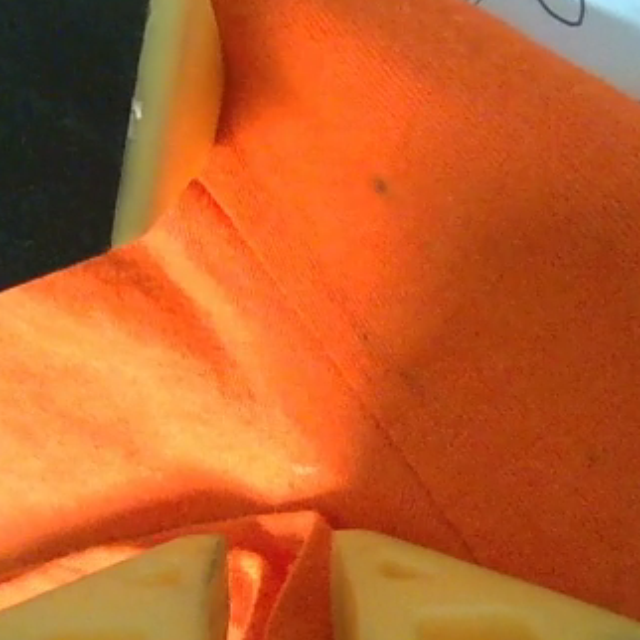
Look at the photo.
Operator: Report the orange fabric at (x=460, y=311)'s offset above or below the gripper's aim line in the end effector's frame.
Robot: Estimate: 2.5 centimeters up.
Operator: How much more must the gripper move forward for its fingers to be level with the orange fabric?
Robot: It's 1.9 centimeters.
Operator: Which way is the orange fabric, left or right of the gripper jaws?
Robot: Going by the photo, right.
